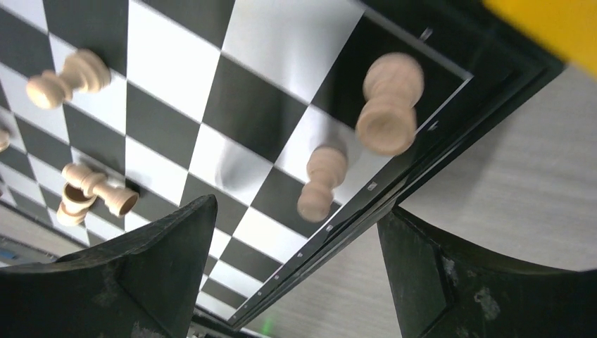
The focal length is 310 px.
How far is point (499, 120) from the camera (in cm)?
10.6
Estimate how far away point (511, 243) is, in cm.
14.7
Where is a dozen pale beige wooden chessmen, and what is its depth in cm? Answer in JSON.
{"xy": [119, 197], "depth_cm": 18.9}
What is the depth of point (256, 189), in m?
0.16
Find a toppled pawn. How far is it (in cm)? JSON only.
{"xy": [326, 165], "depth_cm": 12.1}
